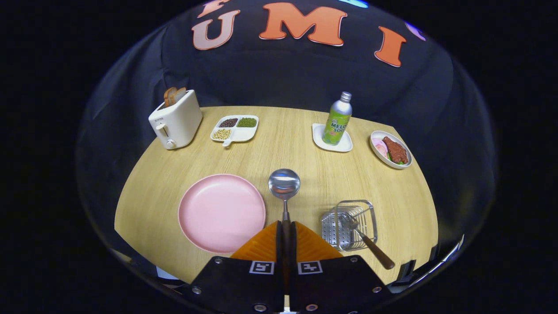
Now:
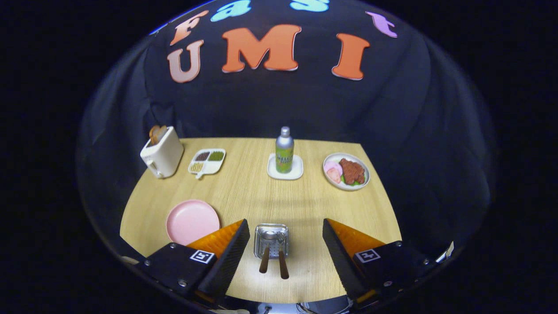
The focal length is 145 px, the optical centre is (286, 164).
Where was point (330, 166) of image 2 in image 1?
[376, 142]
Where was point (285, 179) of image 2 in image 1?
[335, 151]
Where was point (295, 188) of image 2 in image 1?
[347, 161]
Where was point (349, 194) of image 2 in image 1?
[397, 173]
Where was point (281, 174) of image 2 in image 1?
[329, 146]
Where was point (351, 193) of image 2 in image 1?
[399, 172]
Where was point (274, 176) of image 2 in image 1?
[322, 147]
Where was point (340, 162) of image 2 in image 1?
[383, 140]
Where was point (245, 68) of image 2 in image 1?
[286, 37]
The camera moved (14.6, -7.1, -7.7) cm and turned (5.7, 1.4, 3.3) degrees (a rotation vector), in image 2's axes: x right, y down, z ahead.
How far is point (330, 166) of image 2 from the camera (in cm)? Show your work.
Same point in image 1: (376, 142)
Lens distortion: too large to triangulate
Depth ≈ 55.2 cm
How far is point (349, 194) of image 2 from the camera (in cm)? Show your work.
Same point in image 1: (397, 173)
Lens distortion: too large to triangulate
Depth ≈ 47.8 cm
